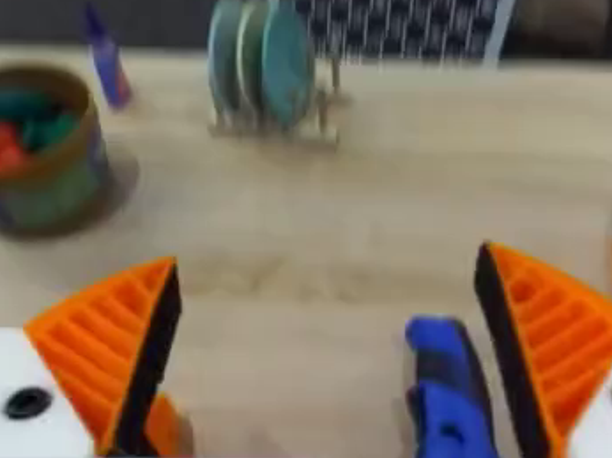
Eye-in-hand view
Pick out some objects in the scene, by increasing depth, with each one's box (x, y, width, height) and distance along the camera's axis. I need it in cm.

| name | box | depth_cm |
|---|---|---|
| green plate | [260, 2, 55, 125] | 58.3 |
| purple glue bottle | [85, 4, 48, 106] | 62.4 |

